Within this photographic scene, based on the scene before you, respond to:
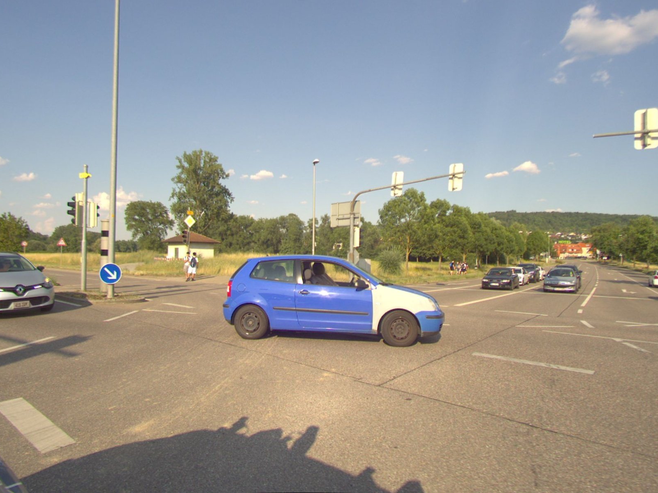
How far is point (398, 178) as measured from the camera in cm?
2332

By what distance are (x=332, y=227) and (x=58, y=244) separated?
30533mm

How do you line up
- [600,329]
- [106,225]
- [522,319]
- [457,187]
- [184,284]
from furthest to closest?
1. [184,284]
2. [457,187]
3. [106,225]
4. [522,319]
5. [600,329]

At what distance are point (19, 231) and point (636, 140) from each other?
93349 millimetres

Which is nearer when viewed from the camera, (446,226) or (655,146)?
(655,146)

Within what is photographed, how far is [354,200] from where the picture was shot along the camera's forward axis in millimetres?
24934

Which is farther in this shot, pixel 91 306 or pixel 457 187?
pixel 457 187

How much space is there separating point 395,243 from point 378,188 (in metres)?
17.3

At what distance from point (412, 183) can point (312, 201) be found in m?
7.25

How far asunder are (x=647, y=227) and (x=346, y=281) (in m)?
90.2

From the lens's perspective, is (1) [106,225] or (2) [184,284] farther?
(2) [184,284]

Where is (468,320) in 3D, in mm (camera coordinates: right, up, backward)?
(3427, -1769, -10313)

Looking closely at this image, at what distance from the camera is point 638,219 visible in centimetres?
7728

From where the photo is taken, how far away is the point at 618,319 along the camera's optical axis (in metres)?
11.1

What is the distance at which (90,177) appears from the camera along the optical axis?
1376cm

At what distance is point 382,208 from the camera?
42.2 m

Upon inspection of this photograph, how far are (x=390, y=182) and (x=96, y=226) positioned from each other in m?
15.2

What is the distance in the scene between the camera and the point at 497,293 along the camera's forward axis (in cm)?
2231

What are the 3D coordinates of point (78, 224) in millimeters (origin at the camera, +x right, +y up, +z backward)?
(-8581, 731, -13619)

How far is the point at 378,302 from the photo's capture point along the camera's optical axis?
6.50m

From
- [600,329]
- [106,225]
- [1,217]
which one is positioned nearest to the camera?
[600,329]

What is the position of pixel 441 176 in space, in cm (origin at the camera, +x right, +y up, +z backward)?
(571, 351, -2126)

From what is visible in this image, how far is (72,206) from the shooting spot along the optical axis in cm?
1322
